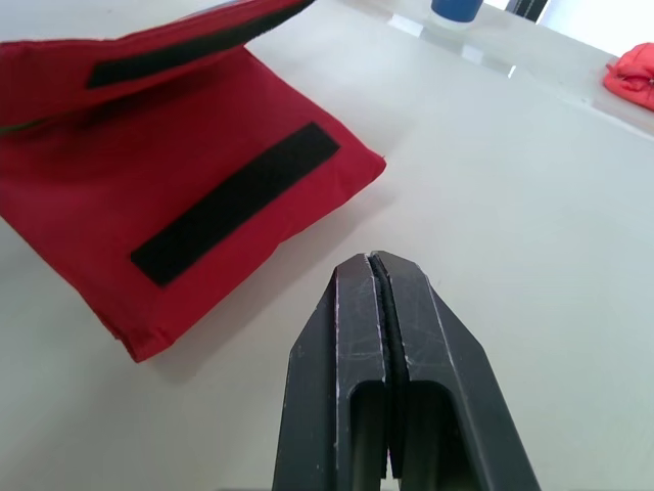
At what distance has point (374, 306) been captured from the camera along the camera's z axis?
0.069 m

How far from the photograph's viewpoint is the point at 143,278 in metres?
0.174

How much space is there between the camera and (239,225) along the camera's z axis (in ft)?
0.639

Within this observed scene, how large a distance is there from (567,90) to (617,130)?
0.253 ft

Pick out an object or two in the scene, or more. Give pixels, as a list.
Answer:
- pouch [154, 174]

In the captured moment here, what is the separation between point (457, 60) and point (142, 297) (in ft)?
1.428

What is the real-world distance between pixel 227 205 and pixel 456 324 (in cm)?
15.4

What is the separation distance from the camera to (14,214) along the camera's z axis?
18.9cm

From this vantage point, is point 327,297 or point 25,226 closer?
point 327,297

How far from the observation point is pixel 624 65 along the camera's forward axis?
47.9 centimetres

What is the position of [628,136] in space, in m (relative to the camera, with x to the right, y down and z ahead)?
(0.323, -0.115, 0.422)

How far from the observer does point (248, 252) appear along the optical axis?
19.7 cm

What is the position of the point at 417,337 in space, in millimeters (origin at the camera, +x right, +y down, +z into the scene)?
(14, 15, 63)

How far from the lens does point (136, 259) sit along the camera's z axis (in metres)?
0.178

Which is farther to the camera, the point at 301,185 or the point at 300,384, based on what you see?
the point at 301,185

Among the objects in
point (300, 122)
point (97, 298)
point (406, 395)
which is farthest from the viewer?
point (300, 122)

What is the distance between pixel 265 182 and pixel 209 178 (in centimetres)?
2.8

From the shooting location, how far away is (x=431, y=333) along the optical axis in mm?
64
